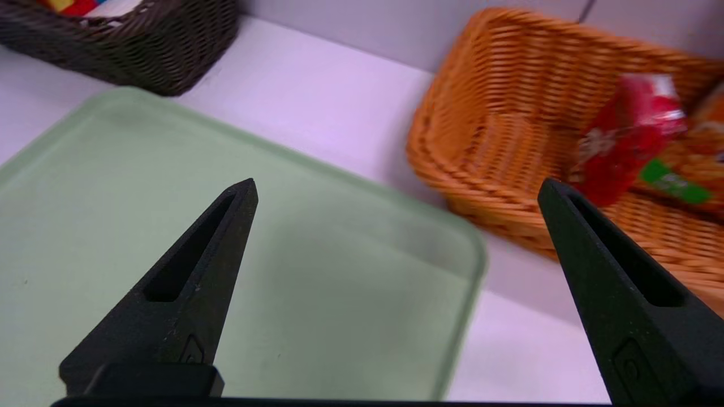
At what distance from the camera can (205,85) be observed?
1.224 feet

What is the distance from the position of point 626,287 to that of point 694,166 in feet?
0.851

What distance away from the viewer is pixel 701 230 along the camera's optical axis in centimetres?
28.1

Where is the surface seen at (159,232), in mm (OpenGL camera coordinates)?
(-158, -21, -280)

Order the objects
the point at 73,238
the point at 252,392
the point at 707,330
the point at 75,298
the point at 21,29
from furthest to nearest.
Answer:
1. the point at 21,29
2. the point at 73,238
3. the point at 75,298
4. the point at 252,392
5. the point at 707,330

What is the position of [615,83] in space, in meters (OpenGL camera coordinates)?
(0.206, 0.100, -0.299)

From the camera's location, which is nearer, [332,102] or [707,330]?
[707,330]

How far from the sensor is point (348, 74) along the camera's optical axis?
15.14 inches

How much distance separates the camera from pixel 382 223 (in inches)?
11.35

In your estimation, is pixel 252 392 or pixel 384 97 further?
pixel 384 97

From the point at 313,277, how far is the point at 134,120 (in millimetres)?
233

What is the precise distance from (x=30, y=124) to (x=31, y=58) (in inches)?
3.99

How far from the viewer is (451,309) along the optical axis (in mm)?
254

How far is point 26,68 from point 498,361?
1.696 ft

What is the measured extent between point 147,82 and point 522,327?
1.252ft

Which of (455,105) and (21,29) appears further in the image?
(21,29)

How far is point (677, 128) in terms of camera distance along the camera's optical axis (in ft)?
0.722

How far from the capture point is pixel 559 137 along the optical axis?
1.081ft

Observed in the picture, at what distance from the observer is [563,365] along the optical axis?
0.242 meters

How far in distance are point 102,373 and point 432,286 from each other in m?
0.227

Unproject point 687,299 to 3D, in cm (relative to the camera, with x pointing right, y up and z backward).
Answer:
(6.5, -1.9, -7.3)

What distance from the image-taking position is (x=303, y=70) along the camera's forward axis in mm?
387

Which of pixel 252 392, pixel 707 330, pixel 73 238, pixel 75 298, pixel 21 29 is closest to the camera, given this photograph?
pixel 707 330
